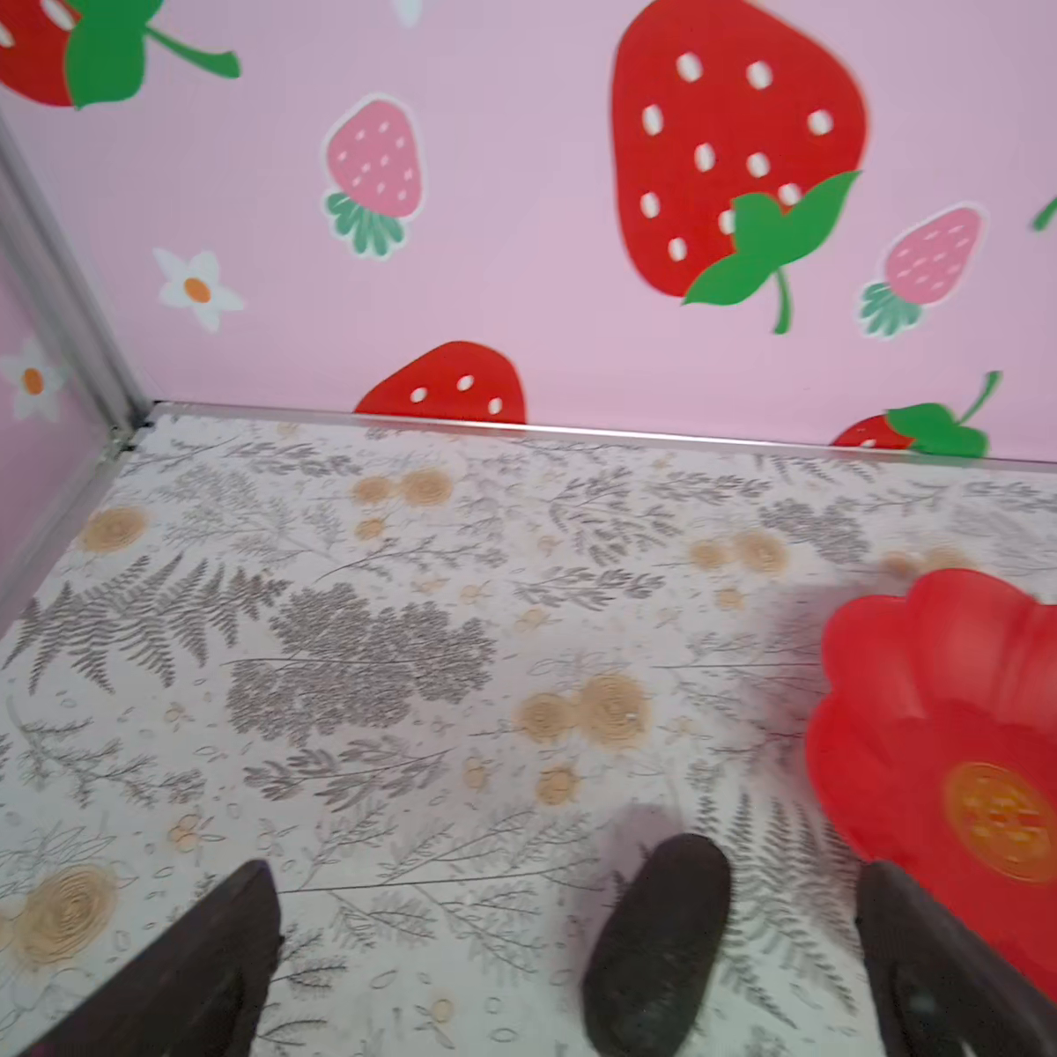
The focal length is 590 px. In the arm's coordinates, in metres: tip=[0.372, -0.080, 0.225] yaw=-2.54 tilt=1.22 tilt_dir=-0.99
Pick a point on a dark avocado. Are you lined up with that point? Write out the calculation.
Dark avocado: pixel (657, 949)
Where the gripper would land if lowered vertically: (539, 1039)
Error right in the picture ~ 0.045 m
Error up in the picture ~ 0.024 m
Picture right, in the arm's axes = (cos(yaw), sin(yaw)) = (cos(-2.54), sin(-2.54)) = (-0.824, -0.566)
Picture up, in the arm's axes = (-sin(yaw), cos(yaw)) = (0.566, -0.824)
Move = error right * picture right + error up * picture up = 0.045 * (-0.824, -0.566) + 0.024 * (0.566, -0.824) = (-0.023, -0.045) m
Target = tip + move = (0.372, -0.080) + (-0.023, -0.045) = (0.349, -0.125) m
Length of the move = sqrt((-0.023)**2 + (-0.045)**2) = 0.051 m
Lined up (within 0.02 m)? 0.051 >= 0.02, so no
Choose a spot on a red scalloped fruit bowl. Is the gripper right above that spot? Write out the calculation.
Red scalloped fruit bowl: pixel (1021, 761)
Where the gripper would land if lowered vertically: (539, 1039)
Error right in the picture ~ 0.265 m
Error up in the picture ~ 0.113 m
Picture right, in the arm's axes = (cos(yaw), sin(yaw)) = (cos(-2.54), sin(-2.54)) = (-0.824, -0.566)
Picture up, in the arm's axes = (-sin(yaw), cos(yaw)) = (0.566, -0.824)
Move = error right * picture right + error up * picture up = 0.265 * (-0.824, -0.566) + 0.113 * (0.566, -0.824) = (-0.154, -0.243) m
Target = tip + move = (0.372, -0.080) + (-0.154, -0.243) = (0.218, -0.323) m
Length of the move = sqrt((-0.154)**2 + (-0.243)**2) = 0.288 m
Lined up (within 0.02 m)? 0.288 >= 0.02, so no
